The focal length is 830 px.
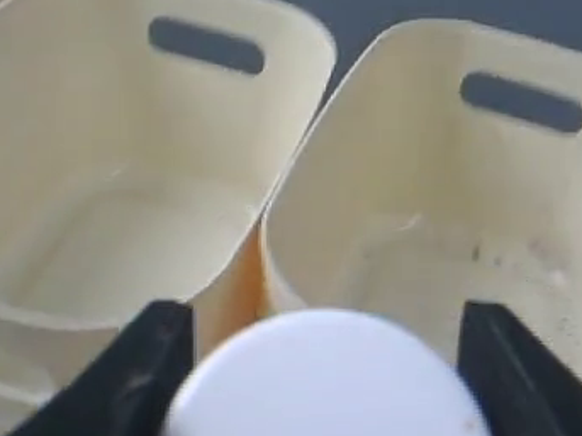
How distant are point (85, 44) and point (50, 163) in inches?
3.06

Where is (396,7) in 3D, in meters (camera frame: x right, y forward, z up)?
(0.103, 0.804, 0.207)

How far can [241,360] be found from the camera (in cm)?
9.6

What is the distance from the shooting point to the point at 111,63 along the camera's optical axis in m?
0.52

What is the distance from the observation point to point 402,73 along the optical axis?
0.48m

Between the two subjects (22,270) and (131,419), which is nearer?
(131,419)

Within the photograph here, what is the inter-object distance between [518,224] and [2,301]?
12.37 inches

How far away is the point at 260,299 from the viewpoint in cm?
35.8

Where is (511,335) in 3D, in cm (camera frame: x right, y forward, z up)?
(2.6, 10.1, -1.4)

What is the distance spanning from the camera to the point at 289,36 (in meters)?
0.47

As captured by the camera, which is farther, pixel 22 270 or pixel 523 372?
pixel 22 270

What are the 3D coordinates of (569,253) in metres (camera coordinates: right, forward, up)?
(0.173, 0.518, -0.022)

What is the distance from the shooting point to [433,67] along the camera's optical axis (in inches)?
19.25

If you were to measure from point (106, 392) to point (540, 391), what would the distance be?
4.4 cm

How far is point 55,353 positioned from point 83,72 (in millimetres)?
249

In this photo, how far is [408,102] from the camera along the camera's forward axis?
497 millimetres

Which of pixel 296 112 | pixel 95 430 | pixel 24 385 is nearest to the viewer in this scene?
pixel 95 430

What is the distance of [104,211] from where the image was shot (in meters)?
0.54

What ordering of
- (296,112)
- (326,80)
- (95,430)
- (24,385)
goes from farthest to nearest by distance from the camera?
1. (296,112)
2. (326,80)
3. (24,385)
4. (95,430)

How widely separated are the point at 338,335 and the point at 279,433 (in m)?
0.02

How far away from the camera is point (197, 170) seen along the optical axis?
55.7 cm

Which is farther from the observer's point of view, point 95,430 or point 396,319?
point 396,319

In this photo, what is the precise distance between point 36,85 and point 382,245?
0.23 metres
